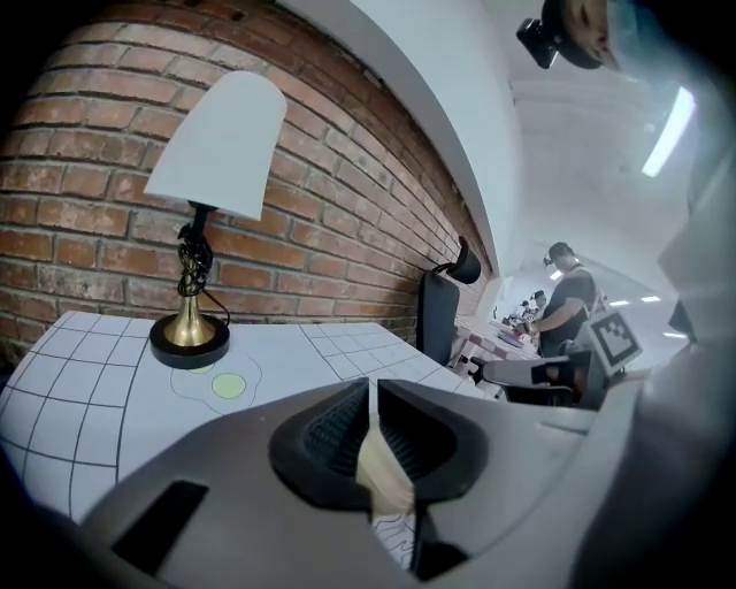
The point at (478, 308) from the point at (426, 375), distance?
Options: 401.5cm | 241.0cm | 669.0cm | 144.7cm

241.0cm

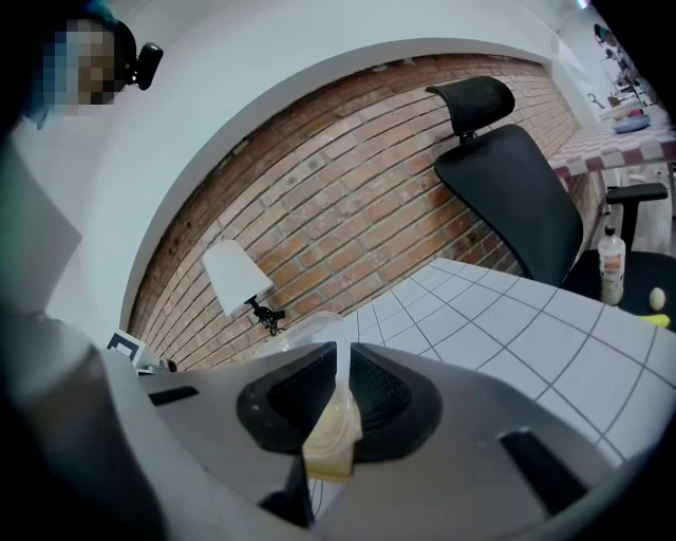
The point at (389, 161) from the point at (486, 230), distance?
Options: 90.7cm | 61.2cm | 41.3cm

41.3cm

